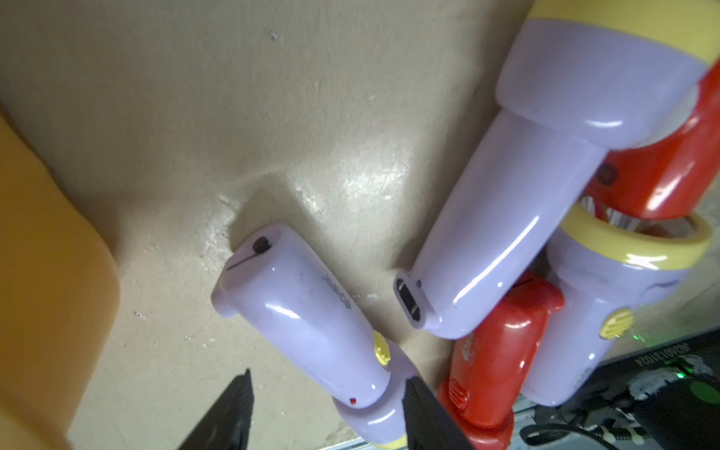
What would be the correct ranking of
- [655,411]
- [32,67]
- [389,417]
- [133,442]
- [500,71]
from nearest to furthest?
[32,67], [500,71], [389,417], [133,442], [655,411]

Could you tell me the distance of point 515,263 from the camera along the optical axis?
12.3 centimetres

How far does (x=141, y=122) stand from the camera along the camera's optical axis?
3.50 inches

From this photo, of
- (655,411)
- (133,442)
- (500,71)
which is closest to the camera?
(500,71)

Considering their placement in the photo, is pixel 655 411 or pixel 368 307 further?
pixel 655 411

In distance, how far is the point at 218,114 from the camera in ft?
0.31

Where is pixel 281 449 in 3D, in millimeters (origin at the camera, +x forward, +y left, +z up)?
(204, 57, -152)

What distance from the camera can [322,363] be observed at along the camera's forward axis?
122 millimetres

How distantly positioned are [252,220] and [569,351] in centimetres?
17.3

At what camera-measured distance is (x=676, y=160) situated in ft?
0.37

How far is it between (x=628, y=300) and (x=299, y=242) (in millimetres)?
145

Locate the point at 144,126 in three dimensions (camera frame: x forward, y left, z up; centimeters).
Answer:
(9.0, 7.1, 3.0)

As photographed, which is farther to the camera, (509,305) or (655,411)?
(655,411)

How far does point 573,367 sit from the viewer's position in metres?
0.17

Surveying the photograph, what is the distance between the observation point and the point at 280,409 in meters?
0.18

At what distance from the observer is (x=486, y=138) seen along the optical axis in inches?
4.44

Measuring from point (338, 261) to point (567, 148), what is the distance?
0.304 ft

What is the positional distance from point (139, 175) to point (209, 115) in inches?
1.30

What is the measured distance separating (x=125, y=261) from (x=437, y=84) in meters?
0.14

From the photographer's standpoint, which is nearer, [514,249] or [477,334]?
[514,249]

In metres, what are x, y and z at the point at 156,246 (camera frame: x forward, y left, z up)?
(0.110, 0.082, -0.008)

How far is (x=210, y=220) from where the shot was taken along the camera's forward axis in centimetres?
11.1

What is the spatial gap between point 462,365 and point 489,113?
0.13 m
